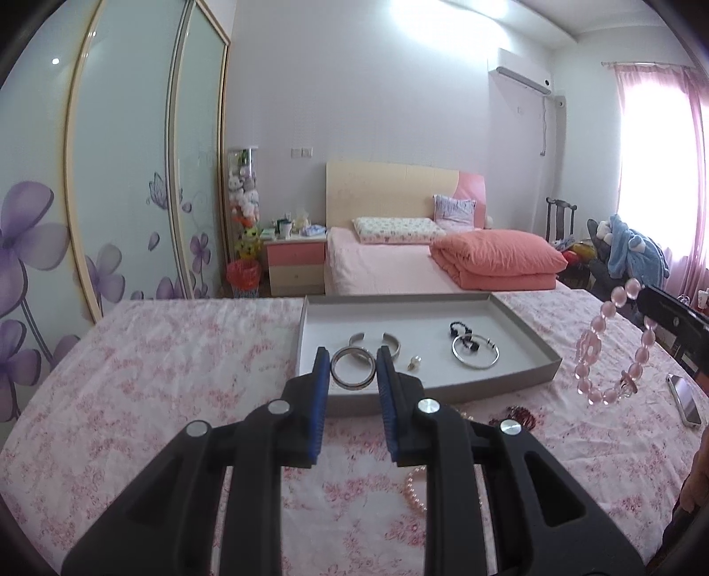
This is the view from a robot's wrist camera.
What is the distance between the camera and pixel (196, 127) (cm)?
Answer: 136 centimetres
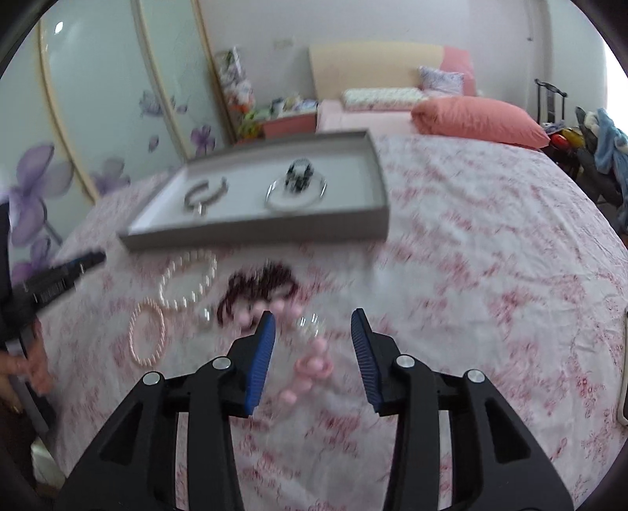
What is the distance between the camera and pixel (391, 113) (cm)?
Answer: 139 centimetres
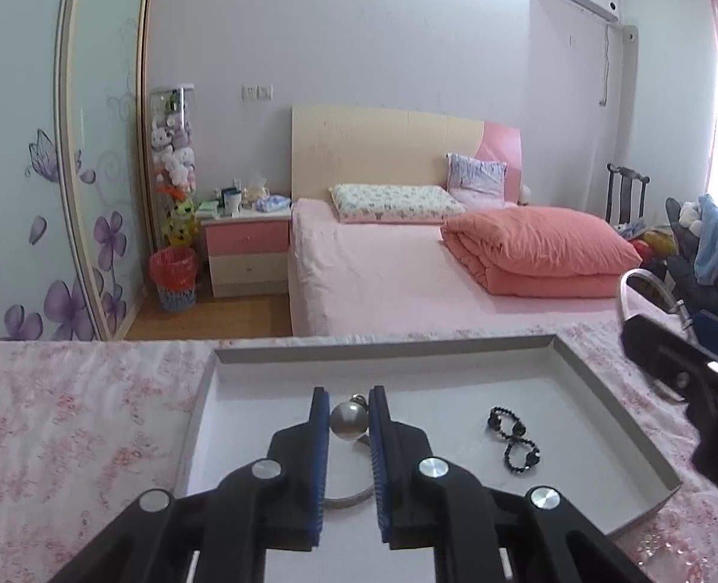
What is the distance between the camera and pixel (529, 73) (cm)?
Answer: 203 centimetres
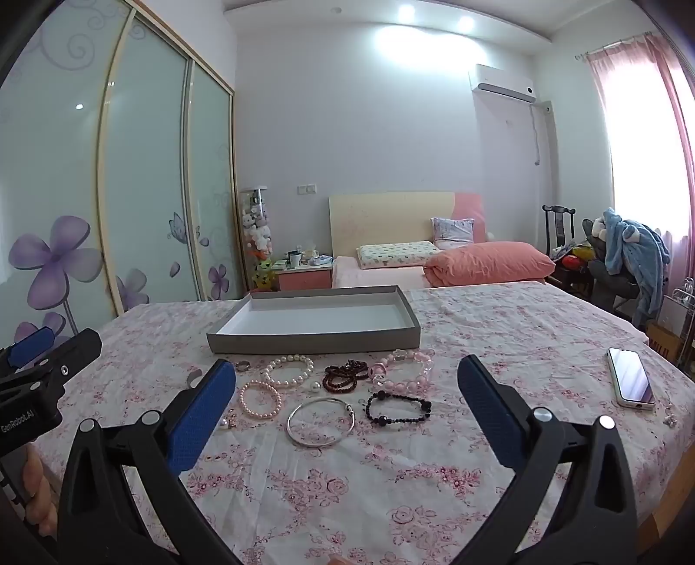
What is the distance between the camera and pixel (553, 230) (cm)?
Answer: 209 centimetres
